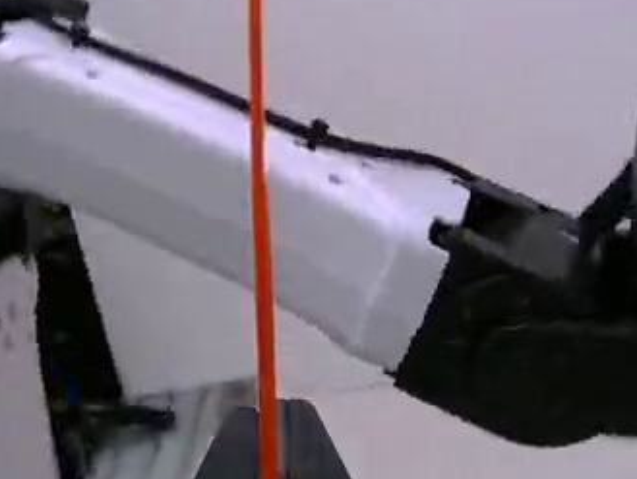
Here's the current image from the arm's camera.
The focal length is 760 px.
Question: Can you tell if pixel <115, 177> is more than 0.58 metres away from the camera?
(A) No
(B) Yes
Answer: A

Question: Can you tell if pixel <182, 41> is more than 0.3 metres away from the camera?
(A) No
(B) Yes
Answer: B

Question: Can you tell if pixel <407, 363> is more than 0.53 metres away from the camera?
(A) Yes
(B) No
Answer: B

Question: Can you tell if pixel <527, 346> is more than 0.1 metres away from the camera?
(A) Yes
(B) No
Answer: A

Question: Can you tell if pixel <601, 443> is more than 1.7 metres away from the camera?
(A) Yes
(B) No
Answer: B

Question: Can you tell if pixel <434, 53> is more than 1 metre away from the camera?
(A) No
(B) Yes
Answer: A

